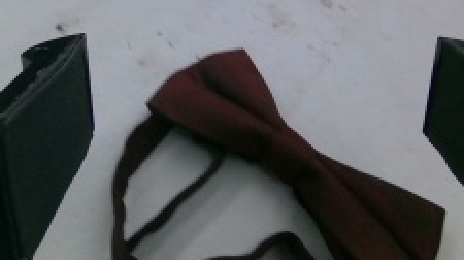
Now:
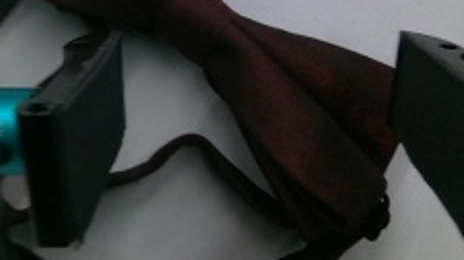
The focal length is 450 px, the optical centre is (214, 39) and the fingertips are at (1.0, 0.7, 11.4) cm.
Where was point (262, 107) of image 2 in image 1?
[338, 214]
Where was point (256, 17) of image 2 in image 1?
[331, 155]
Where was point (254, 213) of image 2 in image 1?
out of view
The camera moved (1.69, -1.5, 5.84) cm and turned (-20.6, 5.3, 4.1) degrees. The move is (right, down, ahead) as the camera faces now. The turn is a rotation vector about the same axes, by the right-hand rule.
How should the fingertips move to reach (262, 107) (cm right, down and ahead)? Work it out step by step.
In image 1: (338, 214)
Lens distortion: small
With the camera's turn undone = (338, 214) rotated by (20.6, -5.3, -4.1) degrees = (293, 36)
Parallax in y = 36 - 107 = -71 px
Pixels from centre = 36 - 39 = -3 px
Depth = (focal length * move down - pixels from centre * move ahead) / parallax = (450 * (-1.5) - (-3) * 5.84) / (-71) = (-675 - (-17.52)) / (-71) = -657.48 / (-71) = 9.3 cm
Right of the camera = (x - centre x) * depth / focal length = (262 - 214) * 9.3 / 450 = 1.0 cm
Down from the camera = (y - centre y) * depth / focal length = (107 - 39) * 9.3 / 450 = 1.4 cm
Offset = (right, down, depth) - fingertips = (1.0, 1.4, 9.3) - (1.0, 0.7, 11.4) = (0.0, 0.7, -2.1) cm
Between the fingers? yes
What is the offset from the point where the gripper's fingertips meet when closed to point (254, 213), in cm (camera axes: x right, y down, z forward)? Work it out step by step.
In image 1: out of view, so can't triangulate
Depth by eye ≈ 12.0 cm
Right of the camera = (x - centre x) * depth / focal length = (254 - 214) * 12.0 / 450 = 1.1 cm
Down from the camera = (y - centre y) * depth / focal length = (213 - 39) * 12.0 / 450 = 4.6 cm
Offset = (right, down, depth) - fingertips = (1.1, 4.6, 12.0) - (1.0, 0.7, 11.4) = (0.1, 3.9, 0.6) cm
Between the fingers? no
